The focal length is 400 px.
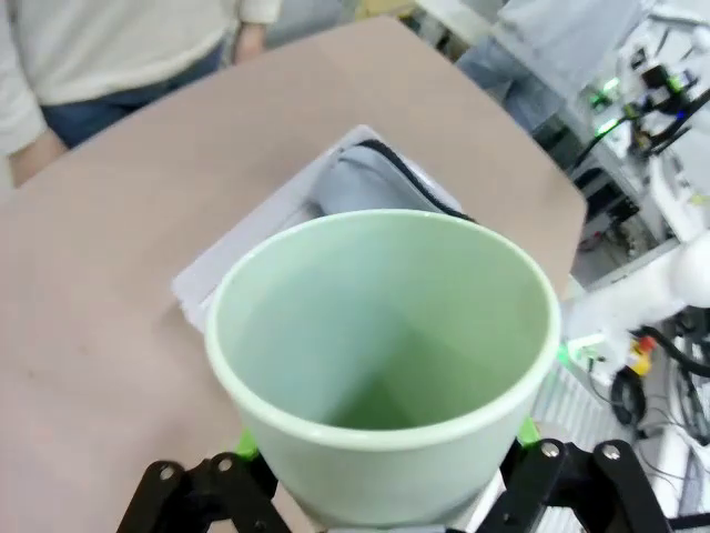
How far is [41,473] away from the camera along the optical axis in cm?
23.0

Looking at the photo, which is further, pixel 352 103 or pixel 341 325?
pixel 352 103

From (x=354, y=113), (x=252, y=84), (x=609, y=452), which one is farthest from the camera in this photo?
(x=354, y=113)

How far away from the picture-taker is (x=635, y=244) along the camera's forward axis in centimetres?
228.4

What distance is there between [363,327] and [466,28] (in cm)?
172.5

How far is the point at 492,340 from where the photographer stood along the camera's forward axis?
118 mm

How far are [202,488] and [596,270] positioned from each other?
2354 mm

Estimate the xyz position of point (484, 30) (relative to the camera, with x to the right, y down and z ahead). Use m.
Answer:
(0.501, -1.056, 1.376)

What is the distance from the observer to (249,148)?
0.446m

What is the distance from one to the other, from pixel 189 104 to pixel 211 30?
0.442 feet

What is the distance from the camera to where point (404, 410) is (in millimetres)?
161

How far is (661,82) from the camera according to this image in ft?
1.510

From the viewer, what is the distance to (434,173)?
1.878ft

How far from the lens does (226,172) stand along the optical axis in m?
0.420

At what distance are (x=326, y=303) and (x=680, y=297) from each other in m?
0.693

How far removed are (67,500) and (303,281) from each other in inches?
12.19

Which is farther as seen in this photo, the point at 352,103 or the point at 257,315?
the point at 352,103

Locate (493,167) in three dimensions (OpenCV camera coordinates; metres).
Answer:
(0.226, -0.207, 0.653)

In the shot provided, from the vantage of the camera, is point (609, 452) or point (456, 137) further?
point (456, 137)

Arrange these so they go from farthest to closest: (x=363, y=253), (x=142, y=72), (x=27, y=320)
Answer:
(x=142, y=72), (x=27, y=320), (x=363, y=253)

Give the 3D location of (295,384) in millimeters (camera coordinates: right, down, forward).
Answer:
(-23, 34, 133)

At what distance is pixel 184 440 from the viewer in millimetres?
302

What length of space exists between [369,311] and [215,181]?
13.46 inches
